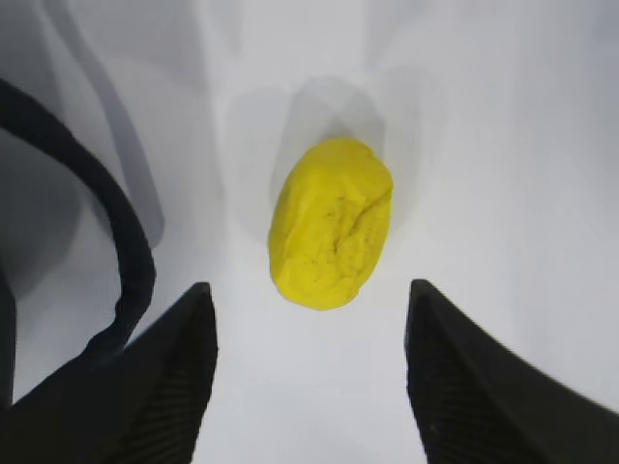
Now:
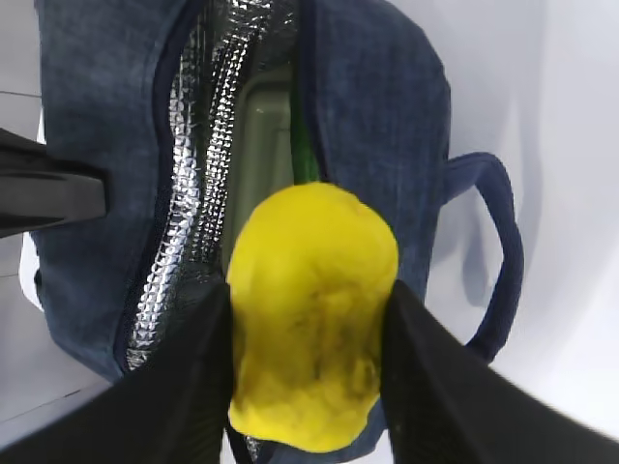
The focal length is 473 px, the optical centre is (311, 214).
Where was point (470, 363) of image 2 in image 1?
on the gripper
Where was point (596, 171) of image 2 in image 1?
[258, 23]
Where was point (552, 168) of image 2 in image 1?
[221, 38]
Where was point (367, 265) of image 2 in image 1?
moved
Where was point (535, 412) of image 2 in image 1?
on the gripper
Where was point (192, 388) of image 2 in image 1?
on the gripper
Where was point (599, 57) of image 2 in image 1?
out of view
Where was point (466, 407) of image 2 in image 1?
on the gripper
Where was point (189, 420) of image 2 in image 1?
on the gripper
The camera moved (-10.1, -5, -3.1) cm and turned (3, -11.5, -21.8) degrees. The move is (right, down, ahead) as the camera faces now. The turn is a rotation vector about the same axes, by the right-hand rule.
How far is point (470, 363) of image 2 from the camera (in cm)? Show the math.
Same point in image 1: it moves with the camera, so can't triangulate
Estimated depth ≈ 8.2 cm
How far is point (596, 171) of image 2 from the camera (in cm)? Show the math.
Same point in image 1: (258, 23)
Lens distortion: small
Without the rotation = (258, 23) rotated by (-3, 11.5, 21.8) degrees = (421, 60)
Disparity in x = 421 - 596 = -175 px
Pixels from centre = 421 - 311 = 110 px
Depth = (focal length · move right - pixels from centre · move ahead) / disparity = (473 · (-10.1) - 110 · (-3.1)) / (-175) = (-4777.3 - (-341)) / (-175) = -4436.3 / (-175) = 25.4 cm
